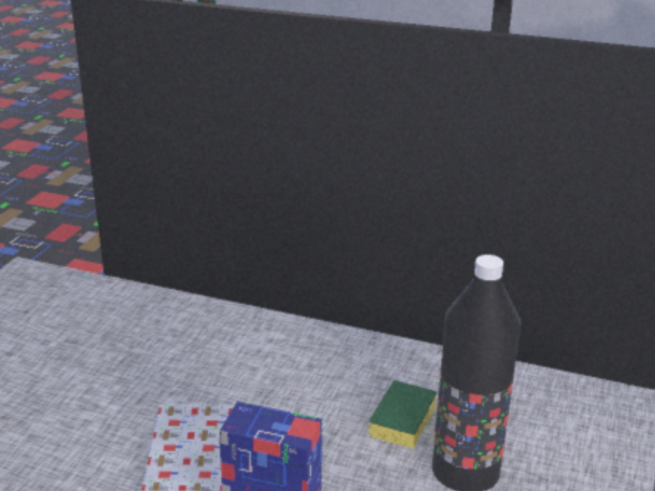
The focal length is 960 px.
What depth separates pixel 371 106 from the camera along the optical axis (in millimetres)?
1663

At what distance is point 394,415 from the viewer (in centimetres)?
129.1

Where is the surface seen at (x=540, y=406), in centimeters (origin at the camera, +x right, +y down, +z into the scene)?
(30.2, 22.8, 136.3)

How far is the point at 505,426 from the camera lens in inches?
46.42

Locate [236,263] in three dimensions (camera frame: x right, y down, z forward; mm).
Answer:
(-182, 36, 1915)

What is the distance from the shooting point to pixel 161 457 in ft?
4.005

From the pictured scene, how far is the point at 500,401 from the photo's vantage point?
1144 millimetres

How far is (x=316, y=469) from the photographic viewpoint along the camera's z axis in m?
1.094

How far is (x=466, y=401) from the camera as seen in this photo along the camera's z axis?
113.8 cm

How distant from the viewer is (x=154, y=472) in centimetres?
119.6

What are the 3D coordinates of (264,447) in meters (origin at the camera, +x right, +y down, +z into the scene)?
(-0.069, 0.224, 1.053)

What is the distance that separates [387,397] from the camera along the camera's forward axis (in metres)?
1.325
